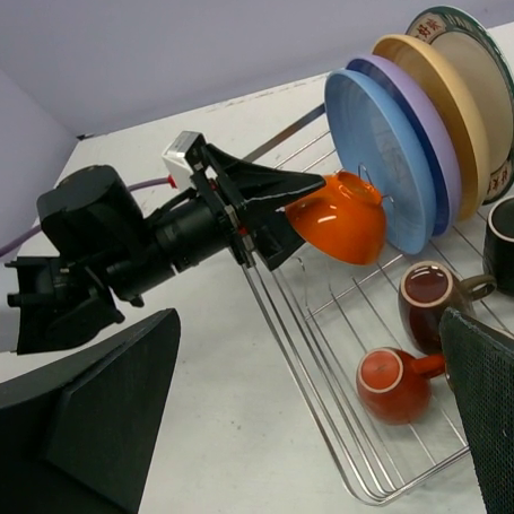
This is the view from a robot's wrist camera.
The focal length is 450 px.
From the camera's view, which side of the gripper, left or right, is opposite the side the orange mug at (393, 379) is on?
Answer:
Left.
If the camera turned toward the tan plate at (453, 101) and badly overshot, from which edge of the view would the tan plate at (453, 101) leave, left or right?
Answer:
Left.
